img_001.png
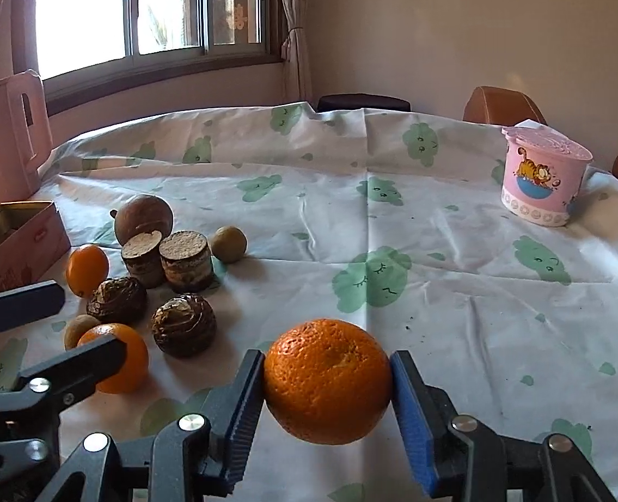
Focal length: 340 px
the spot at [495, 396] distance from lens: 134 mm
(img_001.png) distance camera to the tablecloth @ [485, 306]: 188 mm
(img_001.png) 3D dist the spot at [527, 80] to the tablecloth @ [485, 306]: 2390 mm
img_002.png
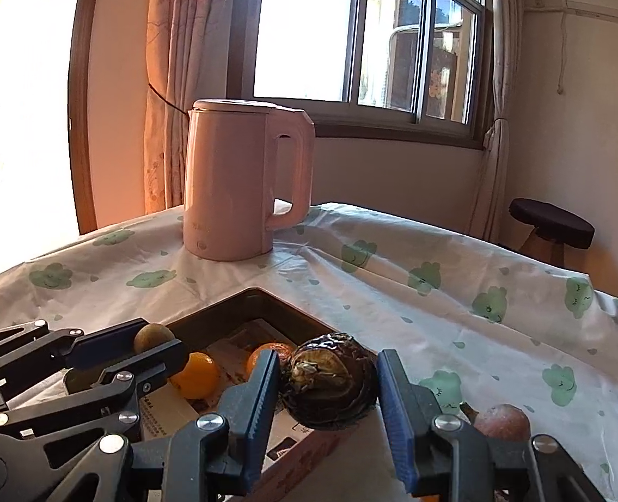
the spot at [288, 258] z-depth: 468 mm
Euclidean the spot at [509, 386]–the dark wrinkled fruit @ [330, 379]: 250 mm
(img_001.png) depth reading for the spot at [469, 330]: 173 mm
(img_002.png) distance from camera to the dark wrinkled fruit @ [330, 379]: 104 mm
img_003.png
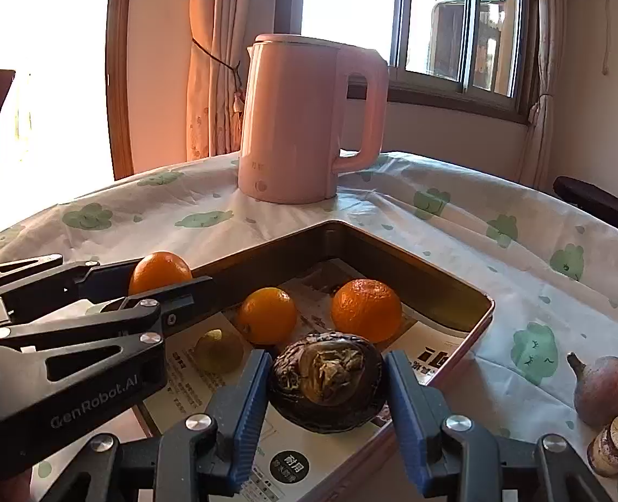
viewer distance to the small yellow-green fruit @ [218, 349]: 178 mm
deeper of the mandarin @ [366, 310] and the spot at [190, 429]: the mandarin @ [366, 310]
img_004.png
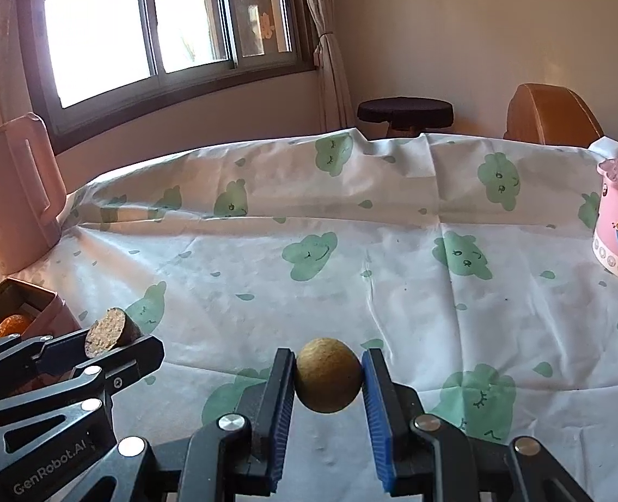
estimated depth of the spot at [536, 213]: 270 mm
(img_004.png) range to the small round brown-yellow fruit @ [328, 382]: 103 mm
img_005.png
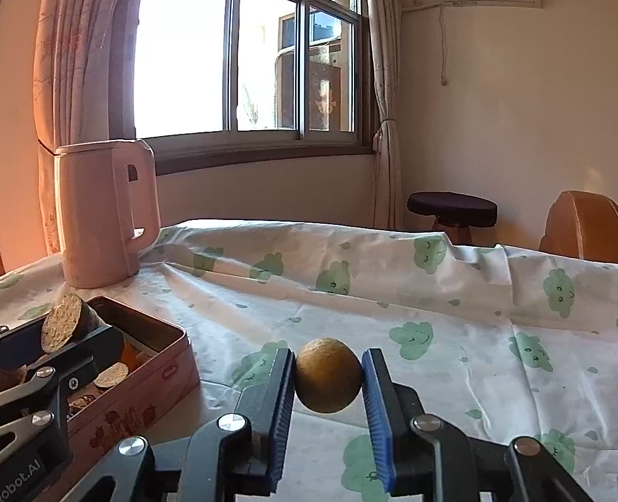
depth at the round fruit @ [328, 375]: 103 mm
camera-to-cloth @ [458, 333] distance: 315 mm
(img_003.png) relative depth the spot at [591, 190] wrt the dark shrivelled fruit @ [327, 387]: 1395 mm
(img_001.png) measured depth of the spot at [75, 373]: 96 mm
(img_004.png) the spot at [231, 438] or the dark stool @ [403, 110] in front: the spot at [231, 438]
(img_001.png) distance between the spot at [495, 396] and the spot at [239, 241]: 186 mm
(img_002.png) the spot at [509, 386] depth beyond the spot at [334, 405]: 152 mm
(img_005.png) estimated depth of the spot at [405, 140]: 2441 mm
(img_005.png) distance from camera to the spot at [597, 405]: 181 mm
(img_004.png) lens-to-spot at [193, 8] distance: 1326 mm
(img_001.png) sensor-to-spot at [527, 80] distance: 1713 mm
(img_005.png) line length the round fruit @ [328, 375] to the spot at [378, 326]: 243 mm
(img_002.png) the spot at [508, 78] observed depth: 1720 mm
